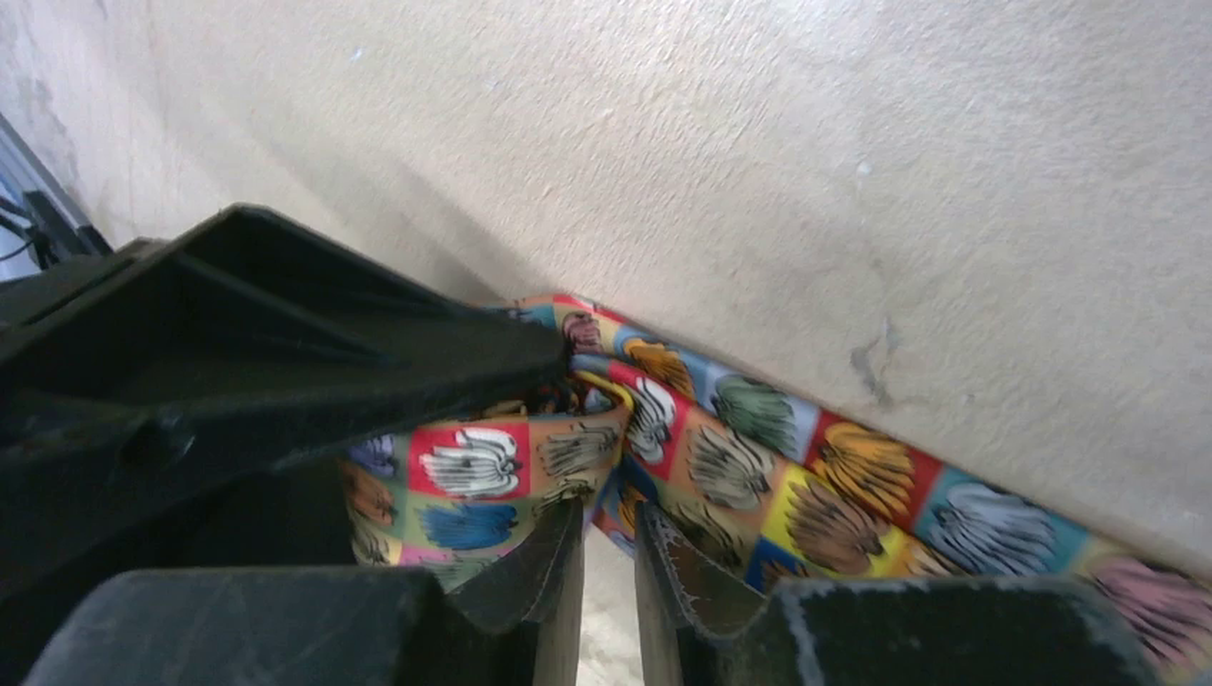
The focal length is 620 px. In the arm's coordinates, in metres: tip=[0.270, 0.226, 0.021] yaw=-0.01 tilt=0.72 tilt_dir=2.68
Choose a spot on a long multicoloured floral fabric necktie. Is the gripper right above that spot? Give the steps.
Long multicoloured floral fabric necktie: pixel (801, 496)
Where the gripper would land: (617, 495)
Gap right in the picture ≈ 0.042 m
Gap up in the picture ≈ 0.018 m
Picture right, in the arm's axes = (cos(yaw), sin(yaw)) = (cos(-0.01), sin(-0.01)) = (1.000, -0.010)
Picture up, in the arm's axes = (-sin(yaw), cos(yaw)) = (0.010, 1.000)
Move = gap right × picture right + gap up × picture up = 0.042 × (1.000, -0.010) + 0.018 × (0.010, 1.000) = (0.042, 0.018) m
Target = tip + move = (0.270, 0.226) + (0.042, 0.018) = (0.312, 0.244) m
Distance to move = √(0.042² + 0.018²) = 0.046 m
Lined up (within 0.02 m)? 0.046 ≥ 0.02, so no
